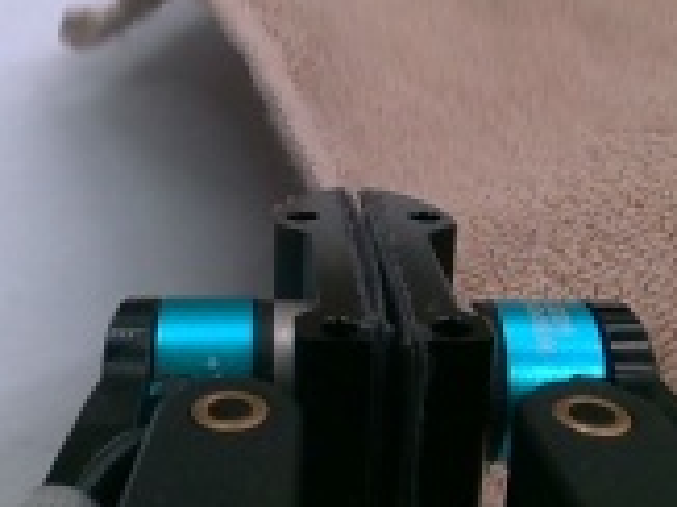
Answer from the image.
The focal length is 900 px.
pixel (633, 430) distance to camera: 7.2 centimetres
spatial distance pixel (633, 430) to pixel (213, 276): 10.5 centimetres
pixel (35, 14) distance from viewpoint: 19.4 centimetres
pixel (10, 147) camera depth: 17.2 centimetres
